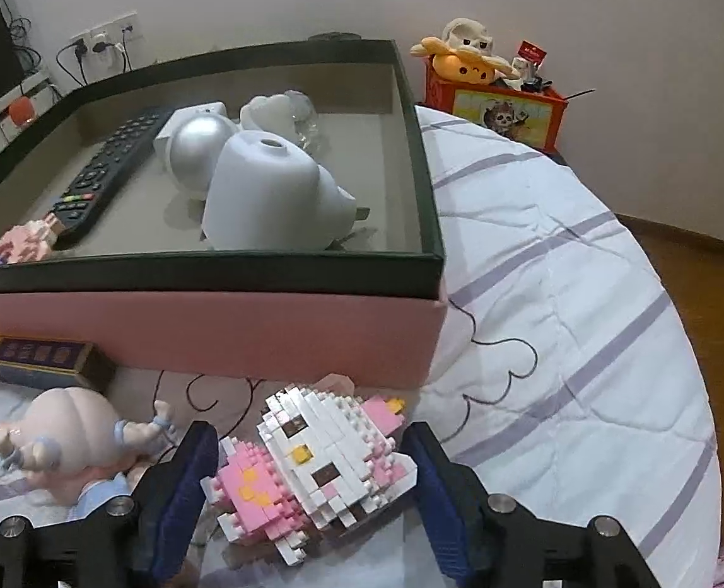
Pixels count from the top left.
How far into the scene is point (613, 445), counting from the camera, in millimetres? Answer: 113 mm.
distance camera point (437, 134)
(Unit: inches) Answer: 9.8 in.
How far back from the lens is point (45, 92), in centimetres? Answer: 79.4 cm.
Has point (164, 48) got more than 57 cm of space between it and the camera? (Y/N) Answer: Y.
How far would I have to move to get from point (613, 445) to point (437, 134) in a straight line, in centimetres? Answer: 21.3 cm.
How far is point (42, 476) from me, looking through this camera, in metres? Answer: 0.080 m.
